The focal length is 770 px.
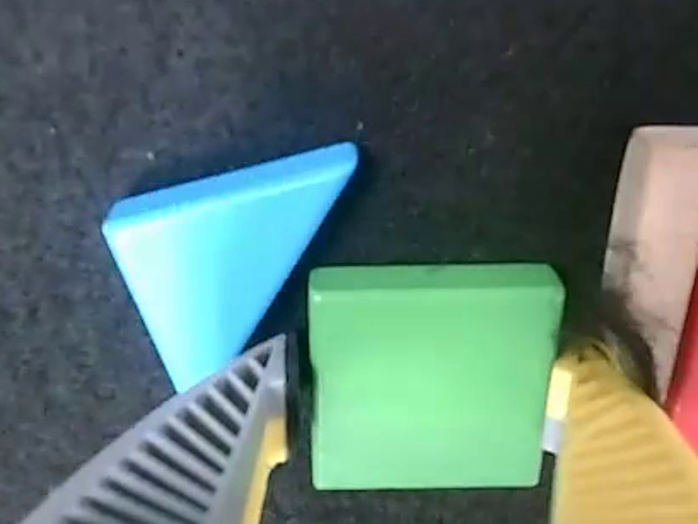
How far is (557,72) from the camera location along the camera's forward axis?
0.101 m

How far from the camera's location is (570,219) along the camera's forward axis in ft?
0.366

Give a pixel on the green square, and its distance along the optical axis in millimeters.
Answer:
[432,430], 118 millimeters

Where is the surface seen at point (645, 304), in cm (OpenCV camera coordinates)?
(4.3, 0.6, 11.3)

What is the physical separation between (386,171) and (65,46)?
1.75 inches

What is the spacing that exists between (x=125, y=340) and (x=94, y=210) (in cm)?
2.2

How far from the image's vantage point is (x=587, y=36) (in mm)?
98

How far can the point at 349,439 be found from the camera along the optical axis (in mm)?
119

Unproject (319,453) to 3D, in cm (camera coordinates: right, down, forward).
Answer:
(-0.4, 2.9, 12.0)

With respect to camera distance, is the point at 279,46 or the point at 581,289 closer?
the point at 279,46

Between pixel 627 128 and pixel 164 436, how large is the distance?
2.86 inches

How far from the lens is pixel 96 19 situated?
9.5 centimetres

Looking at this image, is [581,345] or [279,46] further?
[581,345]

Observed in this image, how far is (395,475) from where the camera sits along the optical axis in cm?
12.2

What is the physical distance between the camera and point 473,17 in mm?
97

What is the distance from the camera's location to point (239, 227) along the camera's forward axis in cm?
10.4

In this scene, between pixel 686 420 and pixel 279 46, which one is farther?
pixel 686 420
